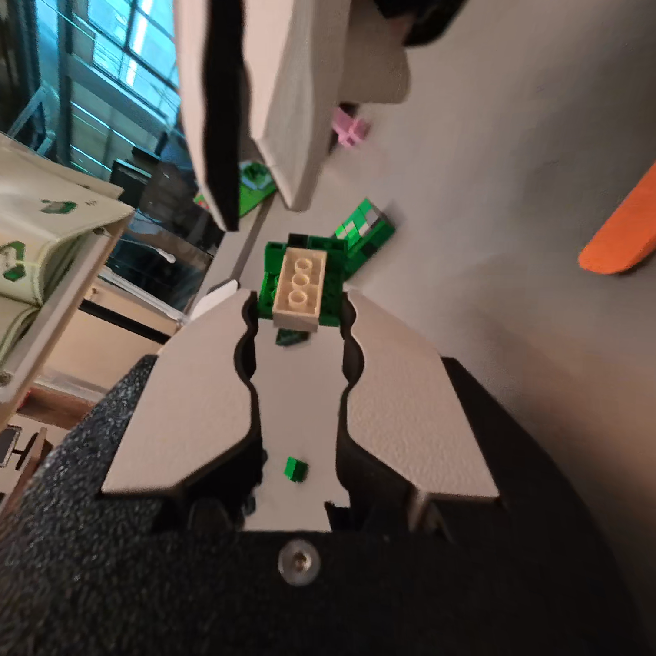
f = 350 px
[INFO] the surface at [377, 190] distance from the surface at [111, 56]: 6314 mm
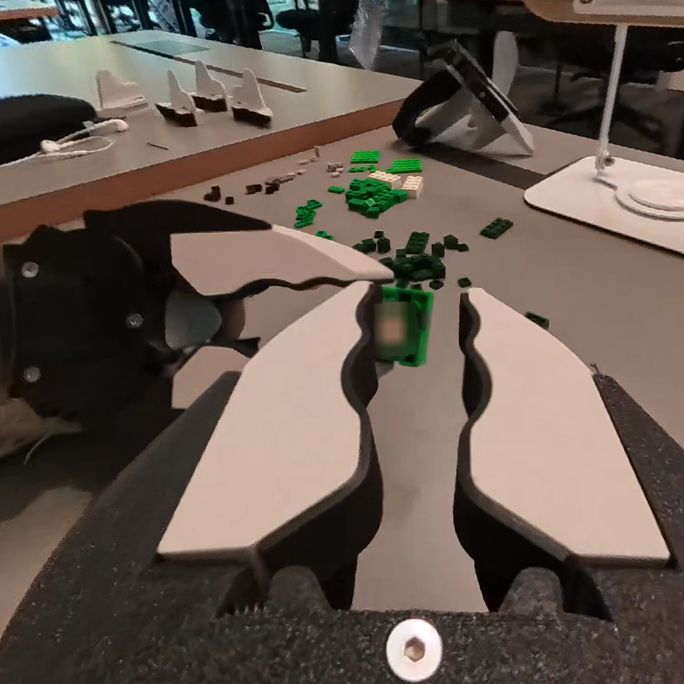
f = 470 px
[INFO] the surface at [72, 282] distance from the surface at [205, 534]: 165 mm
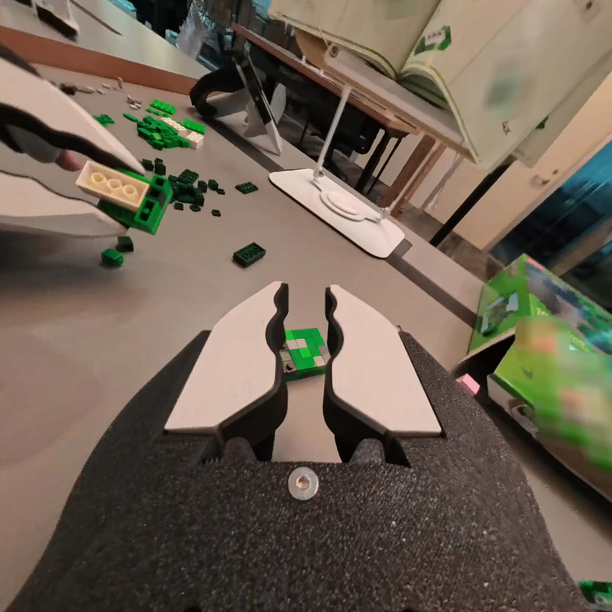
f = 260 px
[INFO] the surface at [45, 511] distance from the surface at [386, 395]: 139 mm
